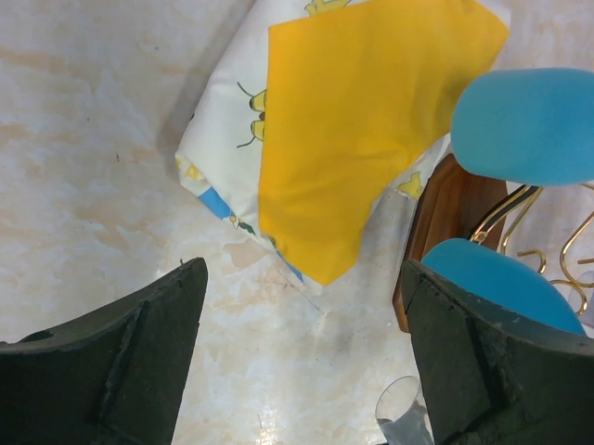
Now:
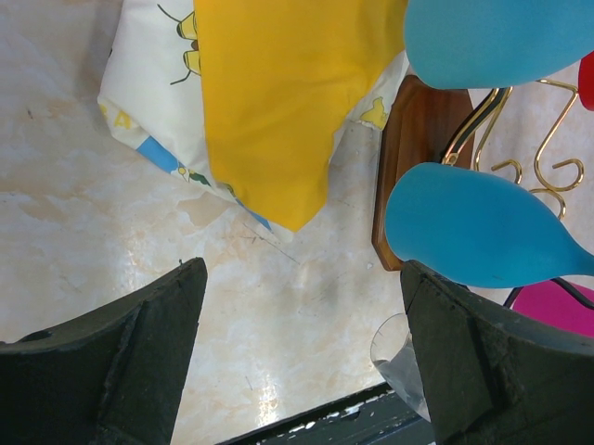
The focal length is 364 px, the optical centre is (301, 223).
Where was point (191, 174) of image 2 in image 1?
[240, 223]
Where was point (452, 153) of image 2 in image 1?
[481, 231]
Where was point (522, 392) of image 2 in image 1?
on the gripper
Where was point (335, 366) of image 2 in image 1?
[343, 418]
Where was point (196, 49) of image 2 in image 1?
[262, 119]
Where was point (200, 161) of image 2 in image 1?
[250, 214]
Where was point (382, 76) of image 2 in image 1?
[423, 154]
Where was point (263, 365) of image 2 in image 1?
[275, 406]
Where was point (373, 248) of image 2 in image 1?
[393, 308]
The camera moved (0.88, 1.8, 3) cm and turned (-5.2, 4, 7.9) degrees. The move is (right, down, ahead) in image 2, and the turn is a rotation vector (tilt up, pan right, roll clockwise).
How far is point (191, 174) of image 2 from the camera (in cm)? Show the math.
Match in image 1: (240, 223)
Lens distortion: small
Without the rotation = (240, 223) rotated by (5.2, -4, -7.9) degrees = (212, 200)
Parallax in y = 200 - 174 = 26 px
Pixels from centre = 200 - 223 = -23 px
Depth = (focal length * move down - pixels from centre * move ahead) / parallax = (364 * 1.8 - (-23) * 3) / 26 = (655.2 - (-69)) / 26 = 724.2 / 26 = 27.9 cm
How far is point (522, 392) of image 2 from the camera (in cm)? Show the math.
Match in image 1: it moves with the camera, so can't triangulate
Estimated depth ~ 6.7 cm
